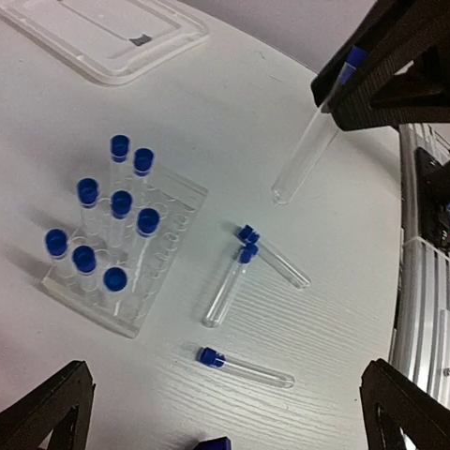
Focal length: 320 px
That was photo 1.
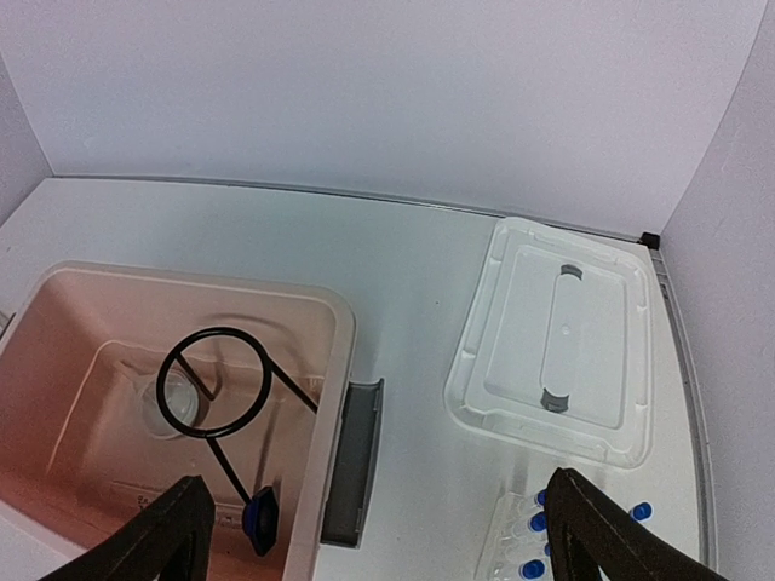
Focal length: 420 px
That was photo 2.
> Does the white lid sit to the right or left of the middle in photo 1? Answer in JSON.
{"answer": "left"}
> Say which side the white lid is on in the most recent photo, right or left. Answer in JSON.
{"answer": "right"}
